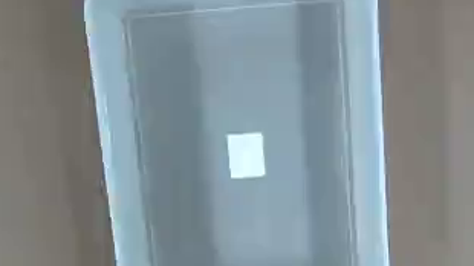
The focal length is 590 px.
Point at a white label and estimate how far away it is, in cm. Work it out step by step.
Location: (245, 147)
Edges: (244, 133), (248, 177)
Size in pixels = √((248 - 244)² + (177 - 133)²) = 44 px
Physical size ≈ 4.6 cm
Depth = focal length × physical size / size in pixels = 590 × 4.6 / 44 = 61.7 cm
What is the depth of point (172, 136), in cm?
60.4
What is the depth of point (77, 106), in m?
0.599
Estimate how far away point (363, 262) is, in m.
0.607
